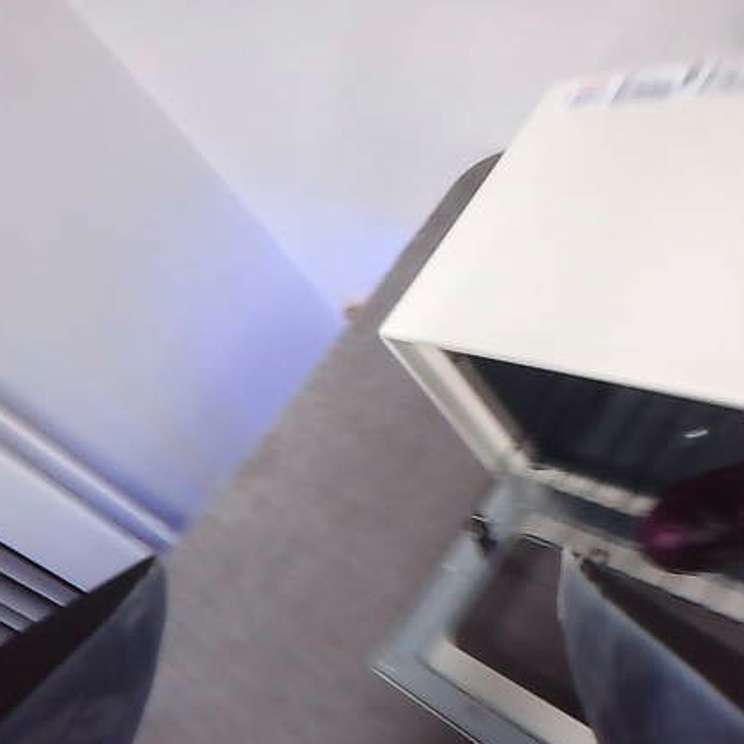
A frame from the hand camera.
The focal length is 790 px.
how far till the fingertips are even with the eggplant
Round it. Say it as you would aloud.
=> twenty-one centimetres
Am I to the right of the eggplant, meaning I should slide left? Answer yes or no.
=> no
